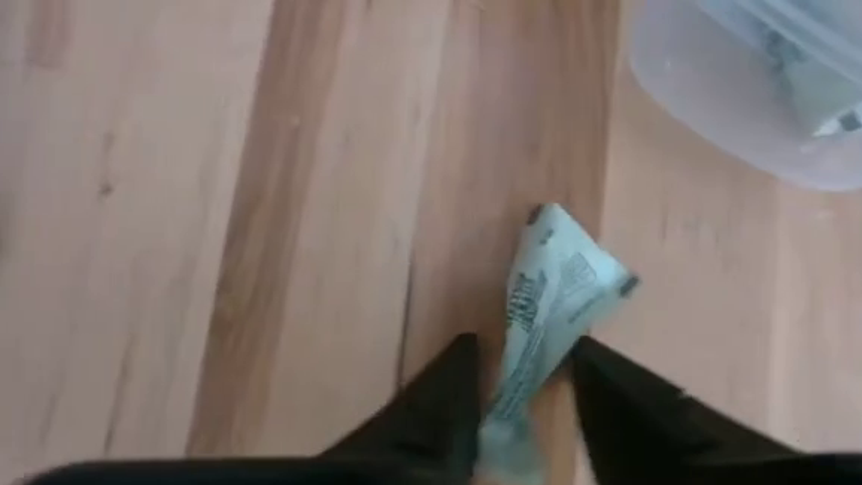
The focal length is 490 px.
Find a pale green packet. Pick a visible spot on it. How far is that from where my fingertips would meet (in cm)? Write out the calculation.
Where the fingertips would meet: at (532, 352), depth: about 10.9 cm
Pale green packet: at (568, 284), depth: about 10.2 cm
Ahead = object depth - fingertip depth = 10.2 - 10.9 = -0.7 cm
Right of the fingertips: about 0.7 cm
Down from the fingertips: about -1.5 cm
Total distance = sqrt(ahead^2 + right^2 + down^2) = sqrt((-0.7)^2 + 0.7^2 + (-1.5)^2) = 1.8 cm
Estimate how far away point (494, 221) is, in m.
0.116
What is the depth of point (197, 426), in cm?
10.9
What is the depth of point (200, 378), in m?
0.110
